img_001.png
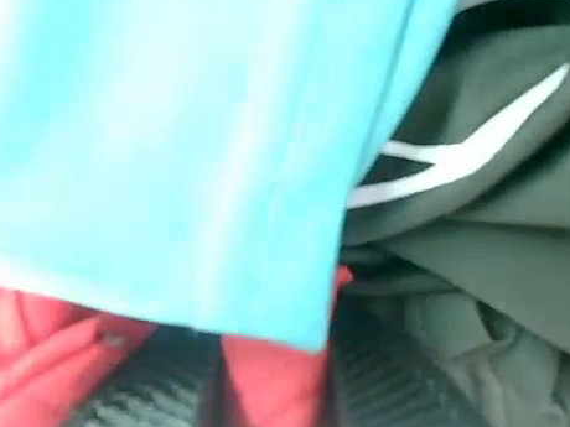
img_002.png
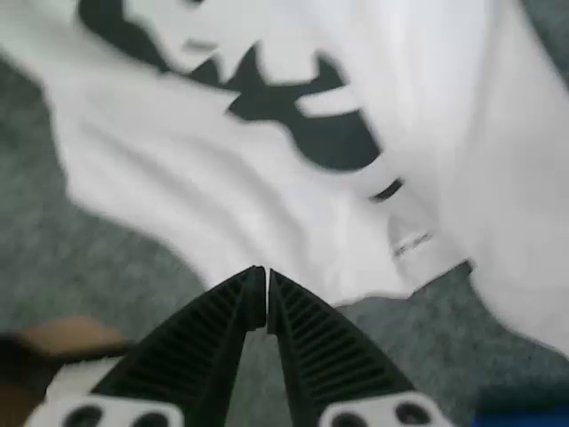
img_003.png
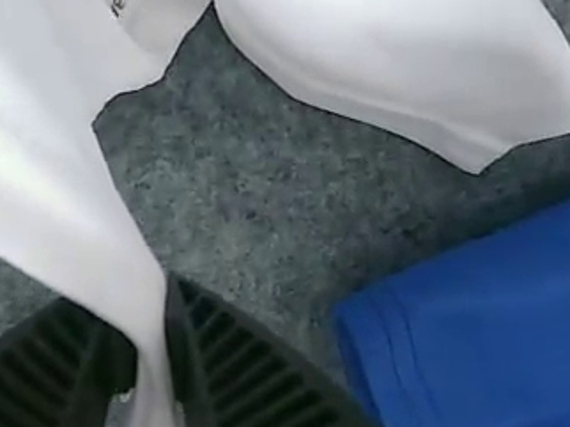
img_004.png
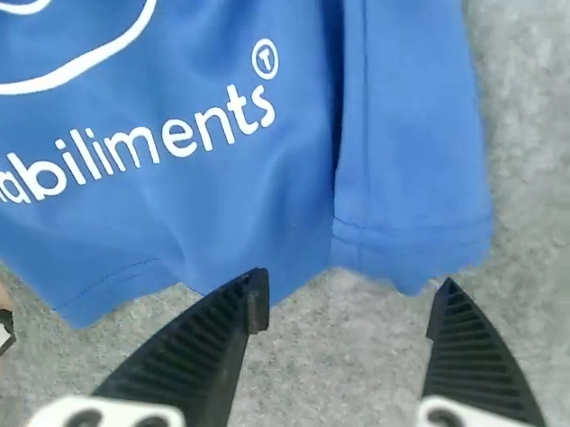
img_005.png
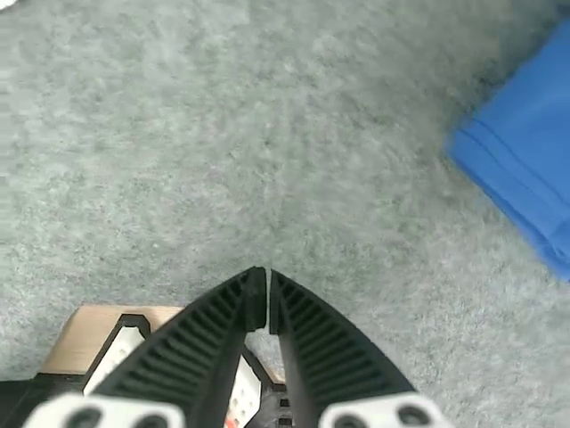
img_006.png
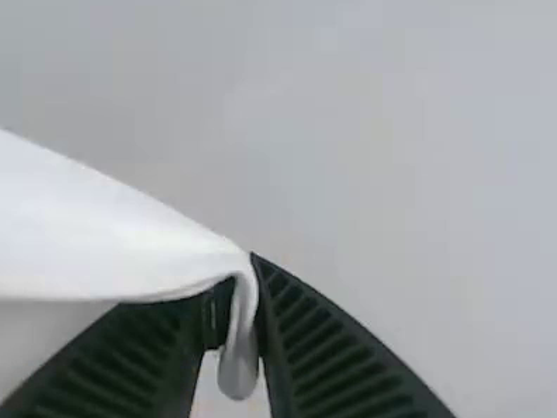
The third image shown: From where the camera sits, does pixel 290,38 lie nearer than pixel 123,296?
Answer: No
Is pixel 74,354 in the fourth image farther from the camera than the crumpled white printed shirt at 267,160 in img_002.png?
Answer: Yes
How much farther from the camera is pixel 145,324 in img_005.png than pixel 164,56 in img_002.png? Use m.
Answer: 0.090
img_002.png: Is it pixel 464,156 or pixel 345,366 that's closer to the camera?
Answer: pixel 345,366
